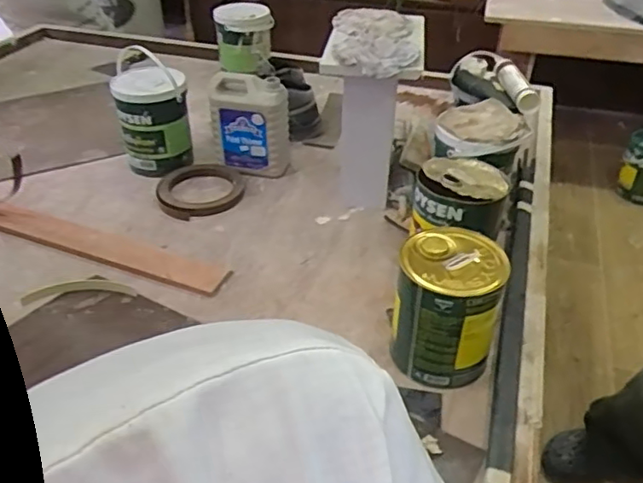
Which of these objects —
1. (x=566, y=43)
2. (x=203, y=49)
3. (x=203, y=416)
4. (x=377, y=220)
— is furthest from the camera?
(x=203, y=49)

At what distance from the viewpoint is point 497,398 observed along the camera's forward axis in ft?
2.964

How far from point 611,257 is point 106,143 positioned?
1431mm

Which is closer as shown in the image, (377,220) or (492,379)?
(492,379)

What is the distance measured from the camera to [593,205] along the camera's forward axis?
191.0 cm

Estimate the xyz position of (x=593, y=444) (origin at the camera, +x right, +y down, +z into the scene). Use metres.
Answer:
(0.529, 0.393, 1.167)

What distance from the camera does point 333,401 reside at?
0.197 m

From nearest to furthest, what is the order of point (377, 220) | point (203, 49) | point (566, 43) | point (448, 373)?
point (448, 373)
point (377, 220)
point (566, 43)
point (203, 49)

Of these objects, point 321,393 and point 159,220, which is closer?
point 321,393

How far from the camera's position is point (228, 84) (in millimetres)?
1396

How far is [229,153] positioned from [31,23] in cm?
149.4

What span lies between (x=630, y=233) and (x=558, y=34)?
2.129 ft

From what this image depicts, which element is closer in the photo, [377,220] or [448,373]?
[448,373]

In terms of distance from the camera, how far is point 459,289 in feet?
2.776

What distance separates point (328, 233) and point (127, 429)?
3.773ft

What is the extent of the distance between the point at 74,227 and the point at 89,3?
1507 mm

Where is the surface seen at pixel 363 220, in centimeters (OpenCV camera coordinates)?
(9.2, -4.6, 131.2)

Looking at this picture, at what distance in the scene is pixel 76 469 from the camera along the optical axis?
0.178m

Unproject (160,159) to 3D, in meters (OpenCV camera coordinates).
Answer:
(-0.396, -0.203, 1.480)

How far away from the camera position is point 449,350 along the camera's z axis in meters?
0.910

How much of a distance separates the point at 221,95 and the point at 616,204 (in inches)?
51.38

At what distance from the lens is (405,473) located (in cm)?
20.5

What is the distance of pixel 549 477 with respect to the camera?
1213 millimetres
